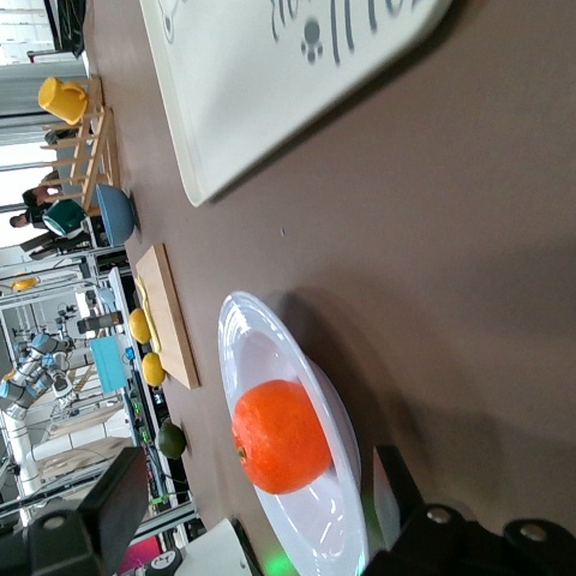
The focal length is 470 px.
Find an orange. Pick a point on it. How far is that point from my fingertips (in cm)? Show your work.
Where the fingertips would meet: pixel (260, 459), depth ≈ 16.4 cm
Orange: pixel (281, 443), depth ≈ 28.3 cm
Ahead = object depth − fingertip depth = 28.3 − 16.4 = 11.9 cm
Right of the fingertips ≈ 0.5 cm
Down from the fingertips ≈ 3.4 cm
Straight-line distance = √(ahead² + right² + down²) = √(11.9² + 0.5² + 3.4²) = 12.4 cm
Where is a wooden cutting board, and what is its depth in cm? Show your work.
Location: (153, 269)
Edge pixels: (146, 250), (181, 383)
Span in the image = √((181 − 146)² + (383 − 250)²) = 138 px
True span ≈ 24.1 cm
Depth = focal length × true span ÷ span in the image = 470 × 24.1 ÷ 138 = 82.1 cm
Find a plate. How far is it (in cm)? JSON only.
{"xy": [318, 521], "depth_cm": 33.2}
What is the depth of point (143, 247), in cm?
94.3
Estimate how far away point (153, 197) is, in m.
0.73
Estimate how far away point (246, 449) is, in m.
0.30
